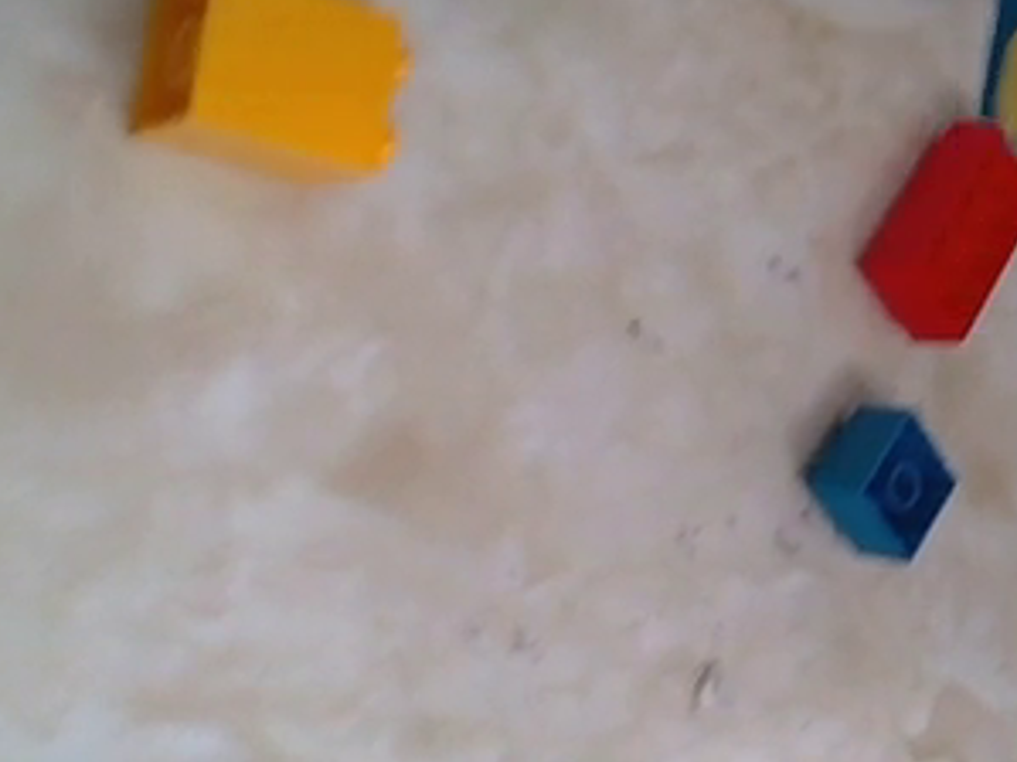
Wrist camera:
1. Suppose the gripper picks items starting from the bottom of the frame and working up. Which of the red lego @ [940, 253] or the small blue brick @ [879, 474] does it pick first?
the small blue brick
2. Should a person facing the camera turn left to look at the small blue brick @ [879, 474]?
yes
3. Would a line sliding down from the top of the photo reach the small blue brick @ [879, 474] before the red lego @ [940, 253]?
no
